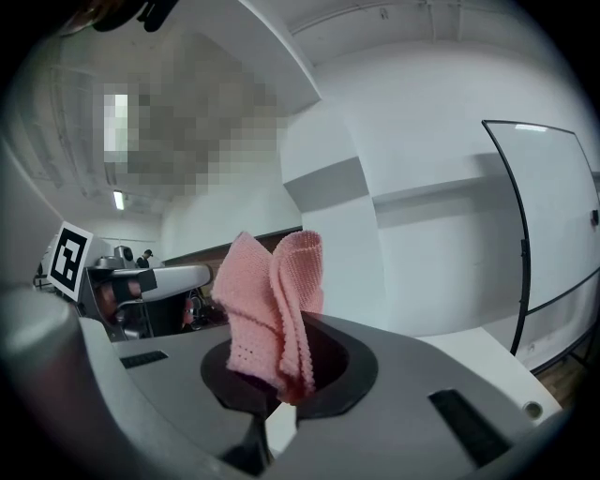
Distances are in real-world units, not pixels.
Query: Could you work out the distance between the point at (285, 244) and the point at (357, 333)? Answer in a sentence.
Result: The distance separating the point at (285, 244) and the point at (357, 333) is roughly 7.8 cm.
Query: distance from camera to the point at (230, 310)? Answer in a sentence.
Result: The distance between the camera and the point at (230, 310) comes out to 7.6 cm.
Query: dist the point at (414, 278) to the point at (325, 236)? Answer in a sentence.
Result: distance from the point at (414, 278) to the point at (325, 236) is roughly 57.9 cm
Query: Which is the closer of the two, the point at (357, 333) or the point at (414, 278)? Answer in a sentence.
Result: Of the point at (357, 333) and the point at (414, 278), the camera is closer to the point at (357, 333).
Query: How much further away from here is the point at (415, 304) than the point at (285, 244)? Answer in a sentence.
Result: Relative to the point at (285, 244), the point at (415, 304) is further back by 53.7 cm.
